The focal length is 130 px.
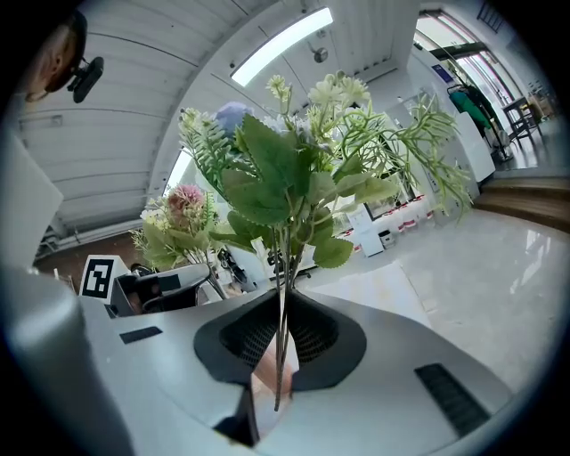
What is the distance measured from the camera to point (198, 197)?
0.699 ft

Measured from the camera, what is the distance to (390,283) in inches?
10.50

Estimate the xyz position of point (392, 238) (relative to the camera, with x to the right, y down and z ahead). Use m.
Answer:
(1.610, 0.186, 1.708)

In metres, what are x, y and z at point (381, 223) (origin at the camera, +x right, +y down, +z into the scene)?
(1.505, -0.030, 1.840)

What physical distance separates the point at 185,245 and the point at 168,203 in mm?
82

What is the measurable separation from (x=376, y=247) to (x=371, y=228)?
29.9 centimetres

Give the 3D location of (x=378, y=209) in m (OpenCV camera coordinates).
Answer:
(1.691, -0.295, 2.161)

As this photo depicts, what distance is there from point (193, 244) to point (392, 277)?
0.447 metres

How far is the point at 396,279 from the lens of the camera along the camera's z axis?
26.6 centimetres

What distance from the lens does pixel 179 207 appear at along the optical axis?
0.193m

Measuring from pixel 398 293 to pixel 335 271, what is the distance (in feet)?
6.735

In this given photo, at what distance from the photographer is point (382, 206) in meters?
2.114

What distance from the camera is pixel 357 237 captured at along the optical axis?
190.3cm

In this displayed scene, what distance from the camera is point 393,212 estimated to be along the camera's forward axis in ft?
5.870

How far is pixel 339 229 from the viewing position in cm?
259.8

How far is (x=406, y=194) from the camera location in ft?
6.120
